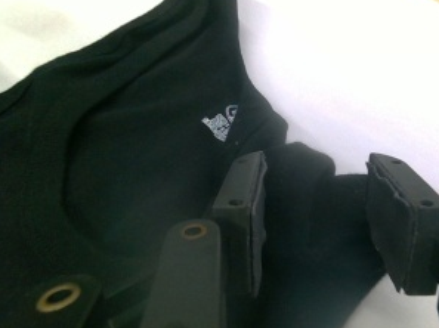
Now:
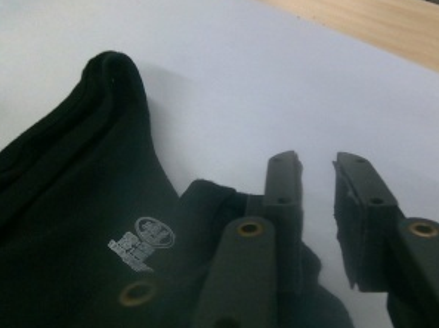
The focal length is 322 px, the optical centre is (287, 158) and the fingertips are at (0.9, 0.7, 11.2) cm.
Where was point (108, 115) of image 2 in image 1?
[199, 22]
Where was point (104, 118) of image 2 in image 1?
[195, 24]
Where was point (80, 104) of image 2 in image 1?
[174, 9]
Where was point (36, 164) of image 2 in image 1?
[133, 53]
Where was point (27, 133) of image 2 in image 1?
[128, 25]
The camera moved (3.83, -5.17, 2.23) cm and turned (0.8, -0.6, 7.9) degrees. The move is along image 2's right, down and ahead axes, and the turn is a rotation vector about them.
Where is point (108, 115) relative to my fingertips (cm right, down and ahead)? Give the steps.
In image 1: (199, 22)
Lens distortion: small
Corrected for the turn = (199, 22) rotated by (-0.8, 0.6, -7.9) degrees = (186, 41)
Parallax in x = 186 - 108 = 78 px
Pixels from centre = 186 - 287 = -101 px
Depth = (focal length · move right - pixels from centre · move ahead) / parallax = (322 · 3.83 - (-101) · 2.23) / 78 = (1233.26 - (-225.23)) / 78 = 1458.49 / 78 = 18.7 cm
Right of the camera = (x - centre x) · depth / focal length = (108 - 287) · 18.7 / 322 = -10.4 cm
Down from the camera = (y - centre y) · depth / focal length = (115 - 158) · 18.7 / 322 = -2.5 cm
Offset = (right, down, depth) - fingertips = (-10.4, -2.5, 18.7) - (0.9, 0.7, 11.2) = (-11.3, -3.2, 7.5) cm
Between the fingers? no
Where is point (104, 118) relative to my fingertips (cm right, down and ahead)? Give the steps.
In image 1: (195, 24)
Lens distortion: small
Corrected for the turn = (195, 24) rotated by (-0.8, 0.6, -7.9) degrees = (182, 43)
Parallax in x = 182 - 104 = 78 px
Pixels from centre = 182 - 287 = -105 px
Depth = (focal length · move right - pixels from centre · move ahead) / parallax = (322 · 3.83 - (-105) · 2.23) / 78 = (1233.26 - (-234.15)) / 78 = 1467.41 / 78 = 18.8 cm
Right of the camera = (x - centre x) · depth / focal length = (104 - 287) · 18.8 / 322 = -10.7 cm
Down from the camera = (y - centre y) · depth / focal length = (118 - 158) · 18.8 / 322 = -2.3 cm
Offset = (right, down, depth) - fingertips = (-10.7, -2.3, 18.8) - (0.9, 0.7, 11.2) = (-11.6, -3.0, 7.6) cm
Between the fingers? no
